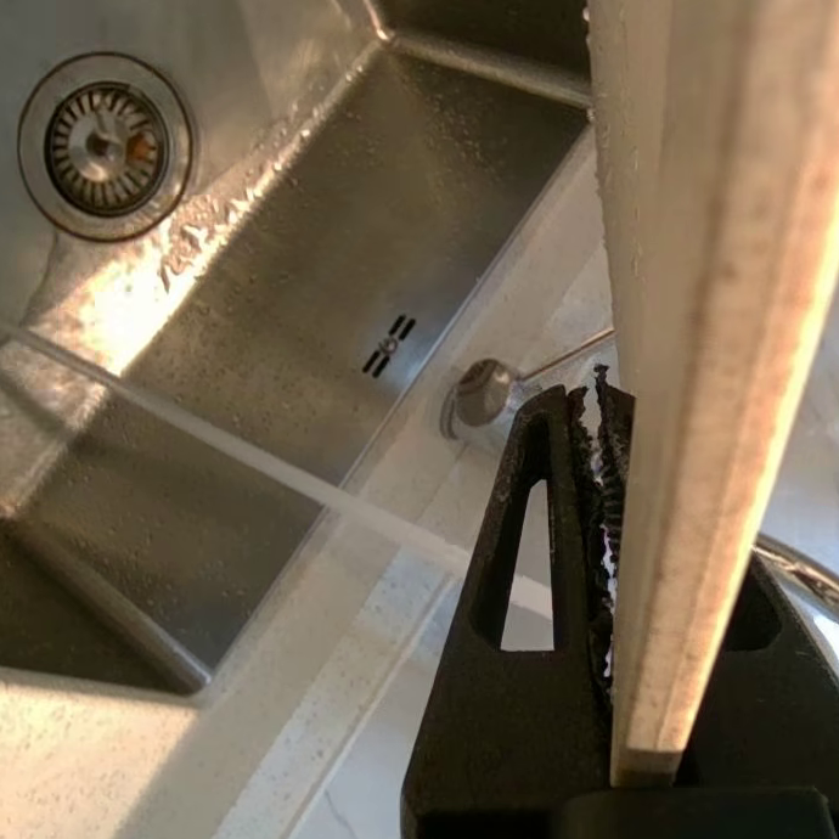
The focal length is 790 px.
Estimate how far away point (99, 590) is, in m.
0.51
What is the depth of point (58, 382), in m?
0.53
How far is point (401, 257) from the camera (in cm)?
57.0
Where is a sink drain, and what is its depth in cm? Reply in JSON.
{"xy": [103, 119], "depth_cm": 48.9}
